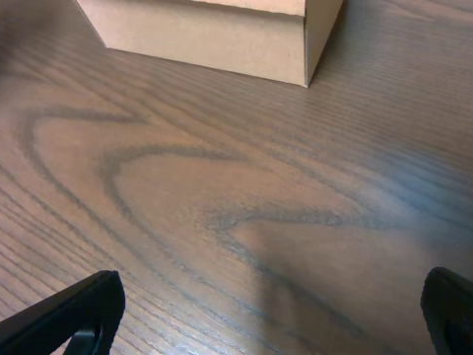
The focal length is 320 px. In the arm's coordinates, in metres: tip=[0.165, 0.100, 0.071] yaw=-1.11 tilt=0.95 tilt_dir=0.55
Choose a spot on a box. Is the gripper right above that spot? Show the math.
Box: pixel (253, 37)
Spot straight below the gripper: (288, 321)
Error right in the image ~ -0.017 m
Error up in the image ~ 0.173 m
Image right, in the arm's axes = (cos(yaw), sin(yaw)) = (cos(-1.11), sin(-1.11)) = (0.445, -0.896)
Image up, in the arm's axes = (-sin(yaw), cos(yaw)) = (0.896, 0.445)
Move = error right * image right + error up * image up = -0.017 * (0.445, -0.896) + 0.173 * (0.896, 0.445) = (0.147, 0.092) m
New position = tip + move = (0.165, 0.100) + (0.147, 0.092) = (0.312, 0.192) m
Distance to move = sqrt(0.147**2 + 0.092**2) = 0.173 m
Lined up (within 0.02 m)? 0.173 >= 0.02, so no
